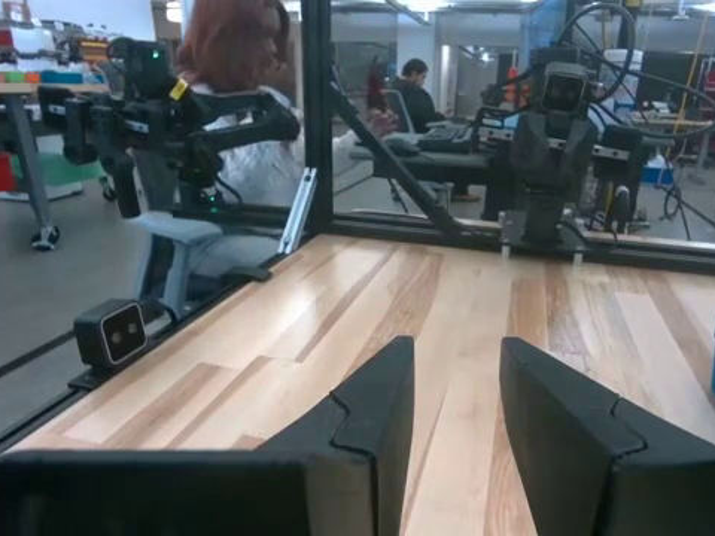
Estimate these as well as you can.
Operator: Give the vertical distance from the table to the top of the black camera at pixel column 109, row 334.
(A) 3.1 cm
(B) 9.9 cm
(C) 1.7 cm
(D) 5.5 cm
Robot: D
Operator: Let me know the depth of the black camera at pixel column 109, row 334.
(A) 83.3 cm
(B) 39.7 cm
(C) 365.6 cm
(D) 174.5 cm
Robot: B
